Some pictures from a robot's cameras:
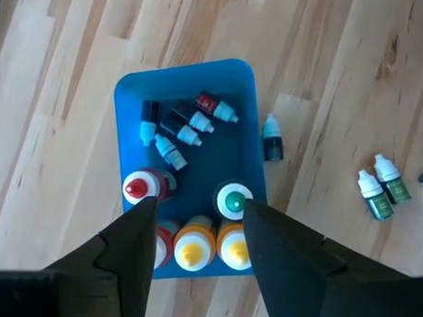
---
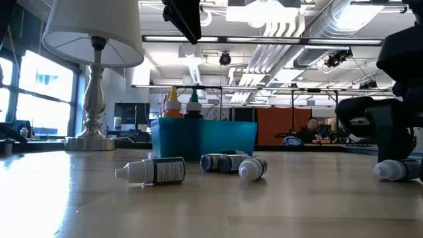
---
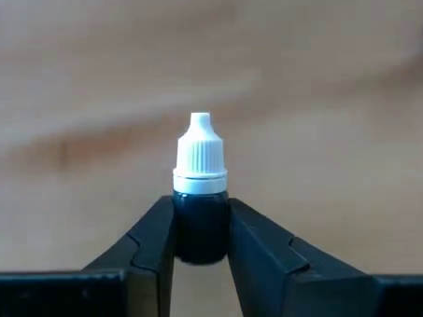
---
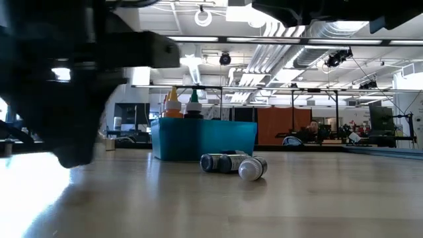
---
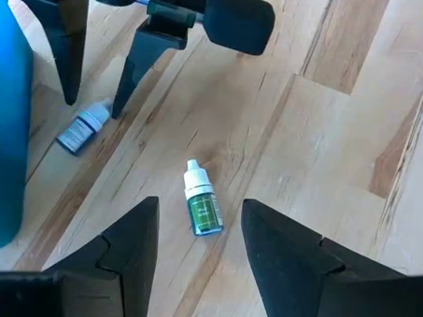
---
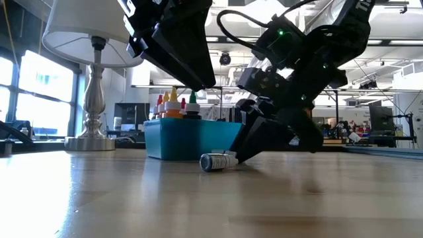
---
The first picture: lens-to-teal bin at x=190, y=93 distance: 12.6 inches
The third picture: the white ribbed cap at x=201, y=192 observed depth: 3.7 inches
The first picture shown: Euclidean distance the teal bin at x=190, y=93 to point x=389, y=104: 7.9 inches
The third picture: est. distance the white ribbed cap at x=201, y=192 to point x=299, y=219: 2.1 inches
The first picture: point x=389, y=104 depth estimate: 12.8 inches
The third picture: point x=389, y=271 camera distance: 5.1 inches
